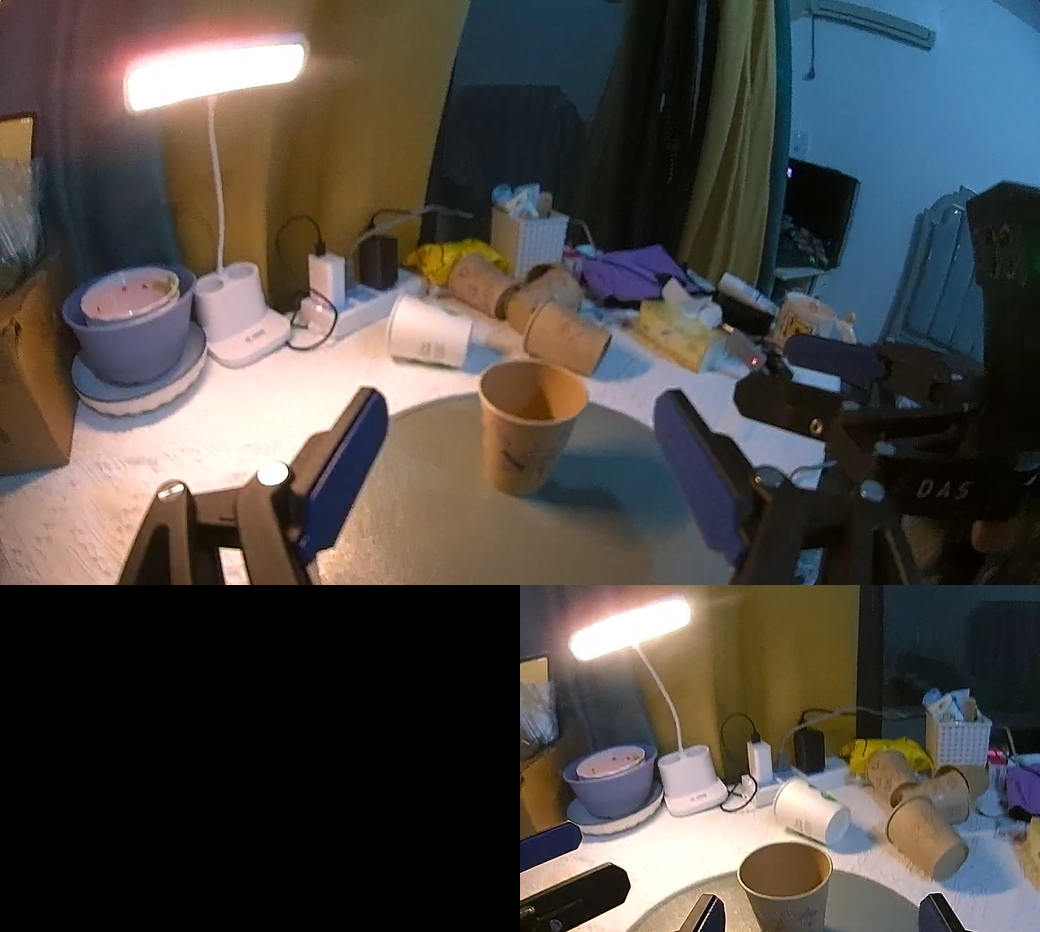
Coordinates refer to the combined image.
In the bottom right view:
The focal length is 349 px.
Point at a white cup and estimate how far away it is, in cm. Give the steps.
Location: (812, 813)
Edges: (776, 793), (845, 832)
Size in pixels = √((845 - 776)² + (832 - 793)²) = 79 px
Physical size ≈ 10.0 cm
Distance from the camera = focal length · physical size / size in pixels = 349 · 10.0 / 79 = 44.2 cm
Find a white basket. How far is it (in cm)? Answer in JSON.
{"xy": [959, 736], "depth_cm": 52.0}
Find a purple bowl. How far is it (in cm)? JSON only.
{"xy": [614, 781], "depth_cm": 43.0}
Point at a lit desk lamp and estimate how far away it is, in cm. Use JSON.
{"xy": [691, 782], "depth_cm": 53.8}
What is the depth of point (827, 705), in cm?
55.6
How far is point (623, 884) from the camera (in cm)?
12.5
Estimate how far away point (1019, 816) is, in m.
0.449
